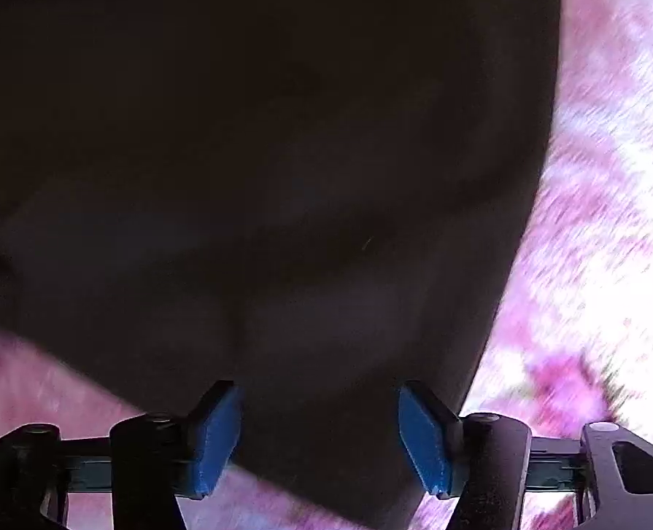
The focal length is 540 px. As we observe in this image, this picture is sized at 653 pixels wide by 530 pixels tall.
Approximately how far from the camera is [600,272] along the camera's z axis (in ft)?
0.615

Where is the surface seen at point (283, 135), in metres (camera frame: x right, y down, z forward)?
(-0.016, -0.048, 0.198)

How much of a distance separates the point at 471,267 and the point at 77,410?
0.155m

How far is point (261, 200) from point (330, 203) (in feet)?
0.081

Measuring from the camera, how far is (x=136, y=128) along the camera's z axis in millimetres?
200

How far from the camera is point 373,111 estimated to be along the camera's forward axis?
19.9 cm

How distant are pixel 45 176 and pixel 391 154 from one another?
138 millimetres

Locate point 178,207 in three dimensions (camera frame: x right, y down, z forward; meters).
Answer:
(-0.055, -0.021, 0.195)

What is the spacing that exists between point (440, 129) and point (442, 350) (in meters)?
0.081

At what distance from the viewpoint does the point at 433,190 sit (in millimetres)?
193

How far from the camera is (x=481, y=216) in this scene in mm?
192

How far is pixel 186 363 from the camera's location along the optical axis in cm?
18.8

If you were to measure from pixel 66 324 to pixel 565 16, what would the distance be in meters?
0.244

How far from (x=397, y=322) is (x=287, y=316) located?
0.038 meters

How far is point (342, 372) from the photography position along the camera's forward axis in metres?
0.185

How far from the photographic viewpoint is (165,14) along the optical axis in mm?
208

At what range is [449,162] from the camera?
19.5 centimetres

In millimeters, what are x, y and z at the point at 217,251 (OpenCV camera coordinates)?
(-39, -5, 193)
